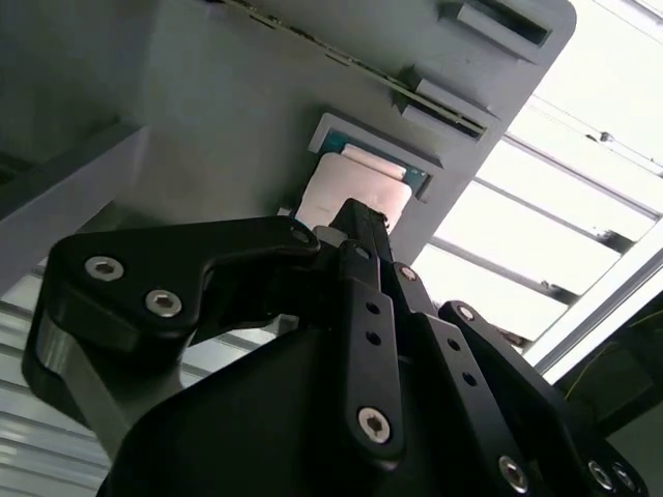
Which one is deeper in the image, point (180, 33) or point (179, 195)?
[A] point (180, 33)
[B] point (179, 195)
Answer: B
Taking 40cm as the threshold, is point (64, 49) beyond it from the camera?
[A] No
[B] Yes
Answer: A
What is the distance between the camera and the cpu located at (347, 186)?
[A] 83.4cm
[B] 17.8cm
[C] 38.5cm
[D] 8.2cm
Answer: B
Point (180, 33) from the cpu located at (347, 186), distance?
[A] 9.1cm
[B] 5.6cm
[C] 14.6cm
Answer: A
